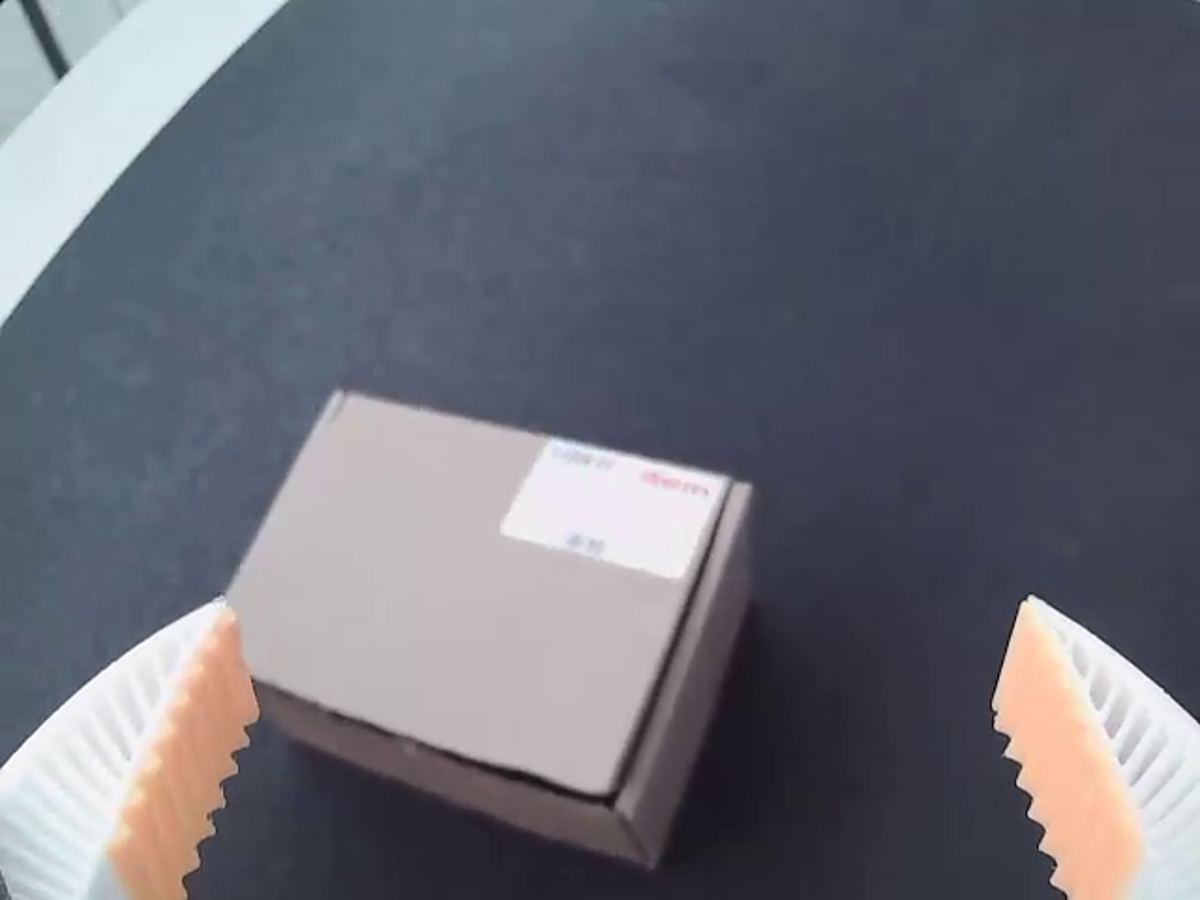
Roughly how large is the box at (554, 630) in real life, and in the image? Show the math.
Physical size ≈ 18.9 cm
Opposite edges: (258, 536), (721, 684)
Apparent size = sqrt((721 - 258)^2 + (684 - 536)^2) = 486 px
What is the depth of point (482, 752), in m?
0.31
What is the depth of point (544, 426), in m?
0.51
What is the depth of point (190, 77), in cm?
77.0
